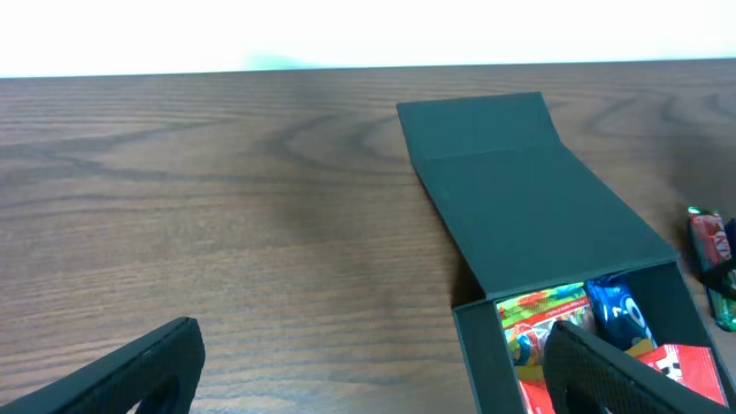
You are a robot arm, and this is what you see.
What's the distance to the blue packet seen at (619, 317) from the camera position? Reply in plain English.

Close to 354 millimeters.

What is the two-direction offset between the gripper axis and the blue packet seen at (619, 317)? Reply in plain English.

The gripper should go 238 millimeters to the right and 178 millimeters down.

